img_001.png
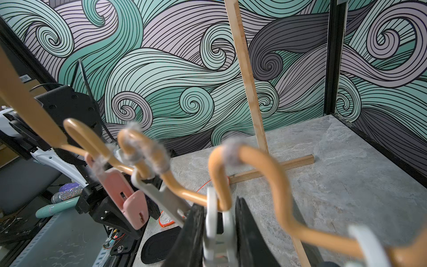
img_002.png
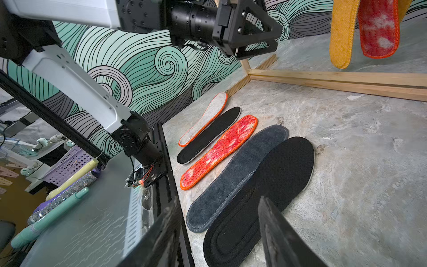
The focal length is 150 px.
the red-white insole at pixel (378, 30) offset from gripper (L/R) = Right by 30.5 cm.
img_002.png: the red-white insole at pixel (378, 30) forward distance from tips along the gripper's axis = 27.5 cm.
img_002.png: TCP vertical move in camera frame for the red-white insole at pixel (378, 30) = Up.
